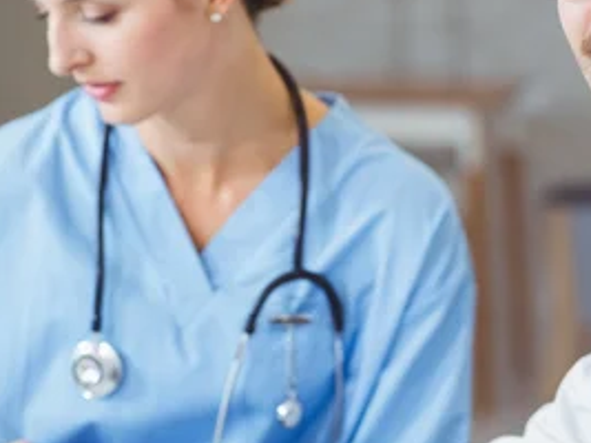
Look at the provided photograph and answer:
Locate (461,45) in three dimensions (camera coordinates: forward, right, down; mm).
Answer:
(4880, 461, -489)

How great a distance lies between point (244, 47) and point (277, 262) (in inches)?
9.3

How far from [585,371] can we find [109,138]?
632 mm

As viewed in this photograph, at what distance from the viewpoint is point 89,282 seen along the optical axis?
5.82 ft

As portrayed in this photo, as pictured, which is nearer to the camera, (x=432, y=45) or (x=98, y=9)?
(x=98, y=9)

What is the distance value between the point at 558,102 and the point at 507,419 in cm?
90

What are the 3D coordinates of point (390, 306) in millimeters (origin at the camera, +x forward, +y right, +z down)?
(1742, 94, 84)

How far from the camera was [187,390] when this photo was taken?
1.72 meters

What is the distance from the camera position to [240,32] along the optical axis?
6.00ft

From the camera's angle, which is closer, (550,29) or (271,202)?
(271,202)

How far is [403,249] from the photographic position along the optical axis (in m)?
1.76

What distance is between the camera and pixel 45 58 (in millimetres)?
4676

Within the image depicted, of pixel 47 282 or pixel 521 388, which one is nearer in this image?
pixel 47 282

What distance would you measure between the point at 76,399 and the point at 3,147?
30cm

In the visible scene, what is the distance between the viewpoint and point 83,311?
1768 mm

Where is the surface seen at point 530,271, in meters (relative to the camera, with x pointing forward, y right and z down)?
(4.93, 0.65, 0.14)

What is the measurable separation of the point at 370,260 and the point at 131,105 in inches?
11.2

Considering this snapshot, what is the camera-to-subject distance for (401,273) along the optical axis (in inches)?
68.8

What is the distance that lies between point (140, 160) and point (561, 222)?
2841mm

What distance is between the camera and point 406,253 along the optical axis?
1756 millimetres

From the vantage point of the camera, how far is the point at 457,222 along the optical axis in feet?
5.89
